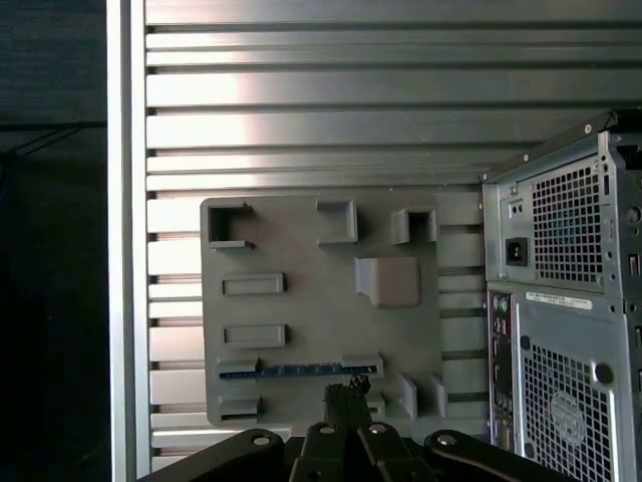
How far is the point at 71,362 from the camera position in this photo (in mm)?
1151

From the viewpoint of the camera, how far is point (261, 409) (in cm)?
35.6

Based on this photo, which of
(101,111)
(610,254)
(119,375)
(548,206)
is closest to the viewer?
(610,254)

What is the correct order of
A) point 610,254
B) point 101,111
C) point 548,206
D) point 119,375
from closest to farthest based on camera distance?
point 610,254 < point 548,206 < point 119,375 < point 101,111

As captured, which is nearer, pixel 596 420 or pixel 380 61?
pixel 596 420

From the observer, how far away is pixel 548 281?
0.295 metres

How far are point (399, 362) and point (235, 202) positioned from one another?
0.206 m

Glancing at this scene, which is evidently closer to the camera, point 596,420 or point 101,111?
point 596,420

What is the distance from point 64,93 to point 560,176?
4.469 ft

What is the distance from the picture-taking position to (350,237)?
1.083 ft

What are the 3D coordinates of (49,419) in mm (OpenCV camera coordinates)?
(-787, 504, 1146)

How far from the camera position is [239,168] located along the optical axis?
37.4 cm

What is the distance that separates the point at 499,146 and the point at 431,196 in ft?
0.273

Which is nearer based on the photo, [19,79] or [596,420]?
[596,420]

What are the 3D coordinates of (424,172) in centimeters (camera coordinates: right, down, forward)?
(10.0, -7.0, 37.8)

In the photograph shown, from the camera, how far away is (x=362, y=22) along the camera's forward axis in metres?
0.380

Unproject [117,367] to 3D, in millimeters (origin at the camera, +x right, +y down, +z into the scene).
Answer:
(-186, 111, 364)

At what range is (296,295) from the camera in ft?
1.193

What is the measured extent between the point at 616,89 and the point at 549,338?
27.8 cm

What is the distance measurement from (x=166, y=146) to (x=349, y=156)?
0.173 meters

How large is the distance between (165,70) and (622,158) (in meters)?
0.372

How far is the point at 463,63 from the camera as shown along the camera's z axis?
38.2cm

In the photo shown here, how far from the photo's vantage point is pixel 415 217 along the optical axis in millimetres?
345
